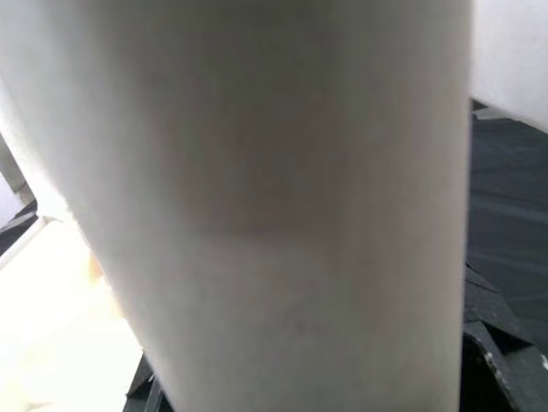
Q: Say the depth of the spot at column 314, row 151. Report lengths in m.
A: approximately 0.047m
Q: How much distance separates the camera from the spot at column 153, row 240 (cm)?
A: approximately 5.2cm
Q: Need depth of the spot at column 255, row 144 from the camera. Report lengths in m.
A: approximately 0.046m
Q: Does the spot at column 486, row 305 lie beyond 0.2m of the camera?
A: no
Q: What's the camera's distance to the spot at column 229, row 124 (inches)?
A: approximately 1.8in
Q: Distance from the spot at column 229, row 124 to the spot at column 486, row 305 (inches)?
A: approximately 2.2in
